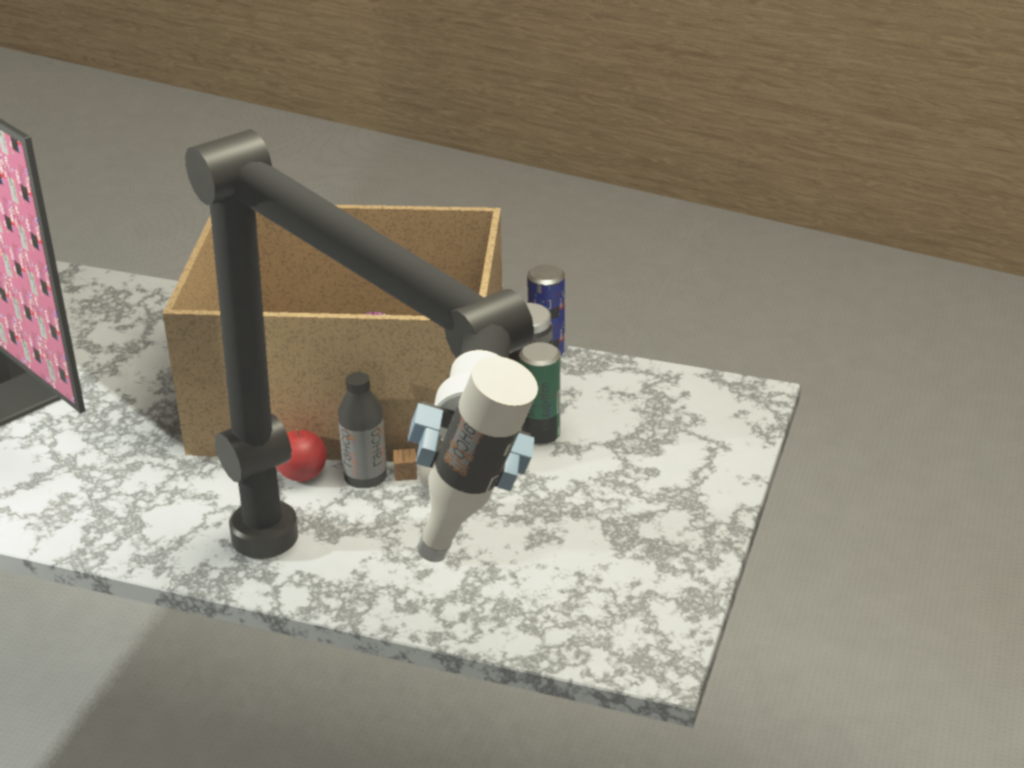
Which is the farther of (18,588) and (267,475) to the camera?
(18,588)

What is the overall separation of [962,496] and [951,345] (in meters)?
0.634

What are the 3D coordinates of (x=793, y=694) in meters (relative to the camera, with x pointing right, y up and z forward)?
(0.537, -0.593, 3.024)

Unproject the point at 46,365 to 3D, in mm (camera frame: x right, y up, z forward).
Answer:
(-592, 24, 2014)

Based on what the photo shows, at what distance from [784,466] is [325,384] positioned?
1832mm

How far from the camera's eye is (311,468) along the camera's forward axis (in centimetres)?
201.7

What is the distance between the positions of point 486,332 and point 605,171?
3309mm

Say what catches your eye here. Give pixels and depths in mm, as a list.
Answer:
- block (405, 464): 2031 mm
- can (548, 392): 2055 mm

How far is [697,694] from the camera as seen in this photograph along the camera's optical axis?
1720mm

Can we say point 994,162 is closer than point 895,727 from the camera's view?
No

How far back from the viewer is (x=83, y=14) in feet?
18.148

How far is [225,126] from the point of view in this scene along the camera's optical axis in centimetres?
521.0

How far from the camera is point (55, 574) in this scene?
1.925 m

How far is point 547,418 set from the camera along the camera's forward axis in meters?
2.077

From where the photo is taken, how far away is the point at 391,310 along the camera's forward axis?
229.2cm

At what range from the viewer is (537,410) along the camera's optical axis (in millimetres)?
2068

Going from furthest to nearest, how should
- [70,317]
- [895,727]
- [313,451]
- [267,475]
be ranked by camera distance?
[895,727] → [70,317] → [313,451] → [267,475]

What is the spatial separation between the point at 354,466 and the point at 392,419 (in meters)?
0.080
